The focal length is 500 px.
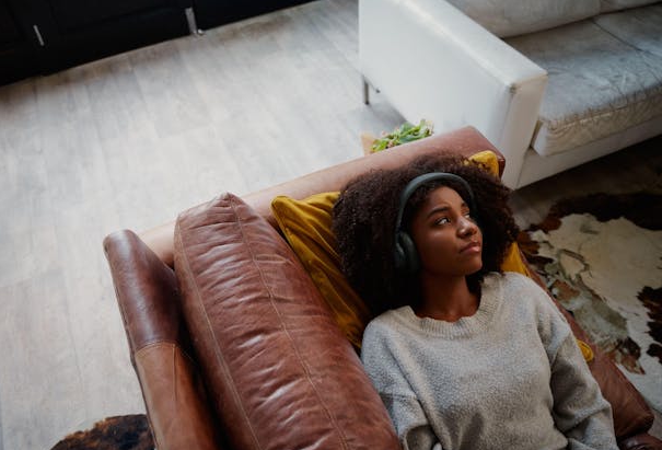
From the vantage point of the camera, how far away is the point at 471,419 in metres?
0.95

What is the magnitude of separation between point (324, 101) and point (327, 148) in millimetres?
409

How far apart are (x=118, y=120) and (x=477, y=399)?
245 cm

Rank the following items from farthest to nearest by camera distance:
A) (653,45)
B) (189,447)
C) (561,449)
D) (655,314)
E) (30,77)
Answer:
(30,77)
(653,45)
(655,314)
(561,449)
(189,447)

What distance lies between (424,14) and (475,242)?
4.06 ft

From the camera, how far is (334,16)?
3.46m

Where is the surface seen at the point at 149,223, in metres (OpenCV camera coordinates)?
(-0.79, 0.00, 2.18)

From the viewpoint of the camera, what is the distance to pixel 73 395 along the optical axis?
165cm

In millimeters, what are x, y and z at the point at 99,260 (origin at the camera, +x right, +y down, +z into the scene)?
(-961, 146, 2065)

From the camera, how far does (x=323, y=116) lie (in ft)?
8.83

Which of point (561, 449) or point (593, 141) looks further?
point (593, 141)

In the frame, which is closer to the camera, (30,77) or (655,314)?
(655,314)

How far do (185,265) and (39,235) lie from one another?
1570 mm

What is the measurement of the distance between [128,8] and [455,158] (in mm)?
2692

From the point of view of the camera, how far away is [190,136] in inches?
103

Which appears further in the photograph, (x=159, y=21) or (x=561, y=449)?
(x=159, y=21)

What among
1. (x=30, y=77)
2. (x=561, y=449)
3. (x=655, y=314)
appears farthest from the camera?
(x=30, y=77)

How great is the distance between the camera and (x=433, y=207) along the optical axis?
1.03 m

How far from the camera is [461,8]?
6.91ft

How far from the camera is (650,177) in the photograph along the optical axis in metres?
2.29

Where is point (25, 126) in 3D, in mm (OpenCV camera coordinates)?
(-1649, -531, 2710)

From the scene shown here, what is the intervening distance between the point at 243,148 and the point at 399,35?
0.92 metres

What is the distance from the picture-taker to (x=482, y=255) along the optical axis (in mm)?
1196
